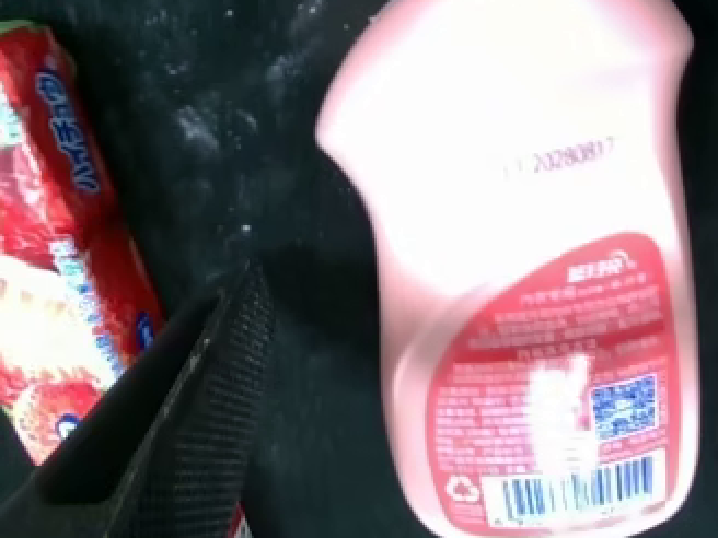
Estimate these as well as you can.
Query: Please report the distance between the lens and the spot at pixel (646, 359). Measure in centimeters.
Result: It's roughly 9.9 centimeters from the lens.
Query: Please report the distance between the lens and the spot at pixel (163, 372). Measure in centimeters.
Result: It's roughly 9.8 centimeters from the lens.
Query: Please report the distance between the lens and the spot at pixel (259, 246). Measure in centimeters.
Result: It's roughly 13.1 centimeters from the lens.
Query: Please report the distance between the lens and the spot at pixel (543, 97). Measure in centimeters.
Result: It's roughly 8.7 centimeters from the lens.
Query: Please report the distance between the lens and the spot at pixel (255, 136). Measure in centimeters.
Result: It's roughly 12.1 centimeters from the lens.
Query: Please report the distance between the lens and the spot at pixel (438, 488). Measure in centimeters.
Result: It's roughly 11.7 centimeters from the lens.
